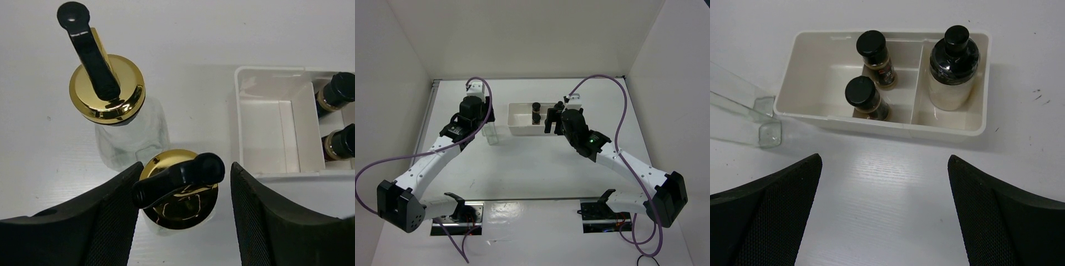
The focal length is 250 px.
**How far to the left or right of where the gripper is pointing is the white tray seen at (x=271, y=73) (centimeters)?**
Right: 10.6 cm

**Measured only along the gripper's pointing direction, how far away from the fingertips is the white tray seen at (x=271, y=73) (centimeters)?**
19.5 cm

